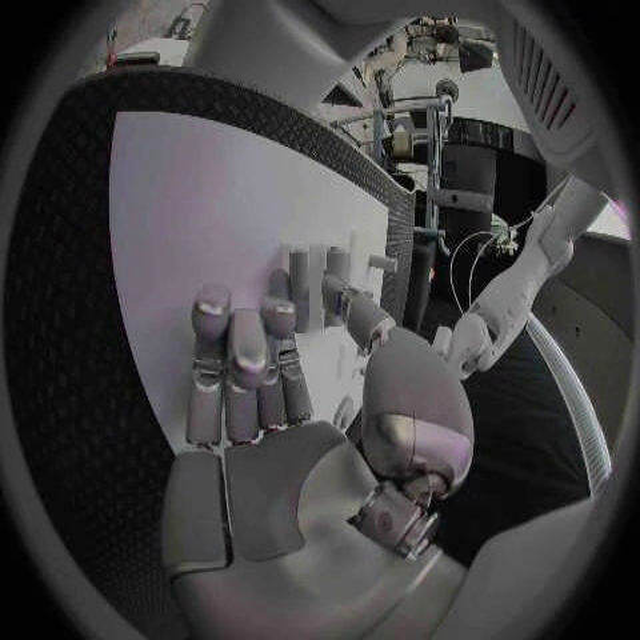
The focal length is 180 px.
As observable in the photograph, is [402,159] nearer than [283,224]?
No

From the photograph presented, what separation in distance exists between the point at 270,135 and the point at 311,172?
0.154 ft

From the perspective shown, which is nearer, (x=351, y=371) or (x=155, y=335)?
(x=155, y=335)

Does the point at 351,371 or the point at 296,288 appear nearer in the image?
the point at 296,288

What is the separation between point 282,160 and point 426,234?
0.994m

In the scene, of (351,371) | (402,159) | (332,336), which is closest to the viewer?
(332,336)

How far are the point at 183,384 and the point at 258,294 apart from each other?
7.1cm

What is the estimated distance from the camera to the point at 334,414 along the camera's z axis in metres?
0.279

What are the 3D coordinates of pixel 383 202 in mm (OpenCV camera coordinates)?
(122, -171, 286)

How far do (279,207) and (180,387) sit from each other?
121 mm

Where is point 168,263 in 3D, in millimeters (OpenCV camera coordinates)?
(-78, -24, 75)

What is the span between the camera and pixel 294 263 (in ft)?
0.405

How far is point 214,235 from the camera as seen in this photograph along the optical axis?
9.2cm

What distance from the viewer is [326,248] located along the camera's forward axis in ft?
0.563

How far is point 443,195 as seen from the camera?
0.734 meters

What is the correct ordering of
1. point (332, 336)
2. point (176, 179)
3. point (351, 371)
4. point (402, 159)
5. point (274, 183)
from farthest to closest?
point (402, 159) → point (351, 371) → point (332, 336) → point (274, 183) → point (176, 179)

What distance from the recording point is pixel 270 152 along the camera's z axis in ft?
0.347

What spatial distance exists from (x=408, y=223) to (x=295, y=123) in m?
0.461

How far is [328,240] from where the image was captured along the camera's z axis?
0.569 ft

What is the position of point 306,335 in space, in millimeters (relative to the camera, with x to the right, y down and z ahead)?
(-10, 13, 179)

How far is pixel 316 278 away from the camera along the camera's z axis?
16.0 cm

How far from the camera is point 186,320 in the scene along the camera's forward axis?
89 mm
